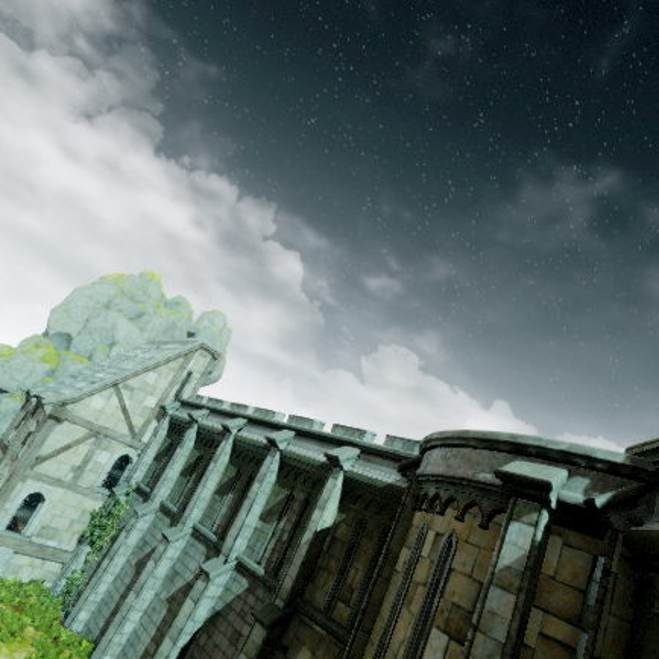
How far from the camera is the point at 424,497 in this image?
9197 mm

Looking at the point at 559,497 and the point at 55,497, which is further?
the point at 55,497

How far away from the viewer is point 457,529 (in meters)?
7.59

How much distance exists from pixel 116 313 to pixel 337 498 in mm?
32586

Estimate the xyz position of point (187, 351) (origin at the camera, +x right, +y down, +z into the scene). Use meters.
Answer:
(-7.38, 1.27, 27.24)

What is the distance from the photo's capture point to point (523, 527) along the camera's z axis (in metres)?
6.33

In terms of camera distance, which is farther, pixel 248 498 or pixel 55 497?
pixel 55 497

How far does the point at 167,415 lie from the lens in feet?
85.3

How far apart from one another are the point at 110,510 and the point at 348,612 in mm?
16522

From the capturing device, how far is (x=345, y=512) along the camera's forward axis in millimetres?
13599

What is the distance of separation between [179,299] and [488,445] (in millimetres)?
52947

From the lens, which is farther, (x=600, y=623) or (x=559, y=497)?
(x=559, y=497)

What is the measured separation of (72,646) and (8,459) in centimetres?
1111

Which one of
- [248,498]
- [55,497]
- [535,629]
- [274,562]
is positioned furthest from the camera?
[55,497]

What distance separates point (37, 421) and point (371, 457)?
63.5 ft

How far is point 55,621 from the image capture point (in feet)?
64.2

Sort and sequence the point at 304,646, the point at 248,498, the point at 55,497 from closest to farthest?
the point at 304,646
the point at 248,498
the point at 55,497

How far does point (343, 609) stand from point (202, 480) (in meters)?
9.45

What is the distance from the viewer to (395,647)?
24.7 ft

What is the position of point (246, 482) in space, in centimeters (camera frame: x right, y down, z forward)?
(-290, 563, 1809)

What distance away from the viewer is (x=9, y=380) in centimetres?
3628

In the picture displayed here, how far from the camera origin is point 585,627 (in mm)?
5439

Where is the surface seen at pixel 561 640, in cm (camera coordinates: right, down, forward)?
(290, 389, 558)
